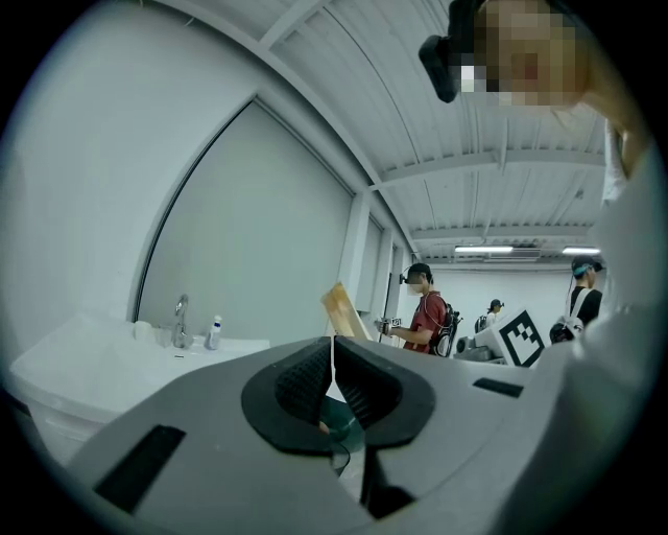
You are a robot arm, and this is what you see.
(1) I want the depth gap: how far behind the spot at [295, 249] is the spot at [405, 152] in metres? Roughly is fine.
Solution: 0.2 metres.
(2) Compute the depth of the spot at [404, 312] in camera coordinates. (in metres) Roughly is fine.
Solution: 3.3 metres.
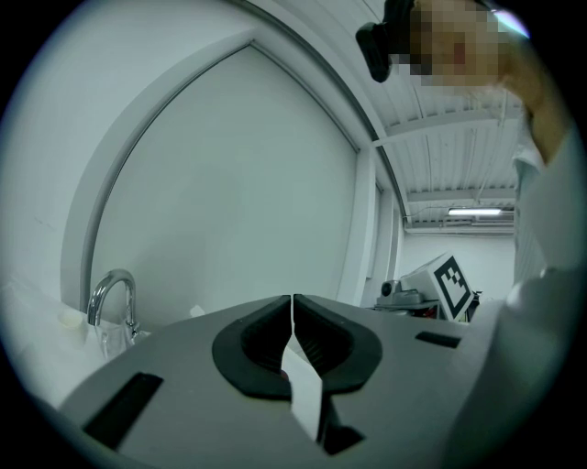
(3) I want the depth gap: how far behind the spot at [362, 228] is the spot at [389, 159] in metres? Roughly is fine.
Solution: 0.4 metres.
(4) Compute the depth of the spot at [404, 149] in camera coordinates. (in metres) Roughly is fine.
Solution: 1.4 metres.
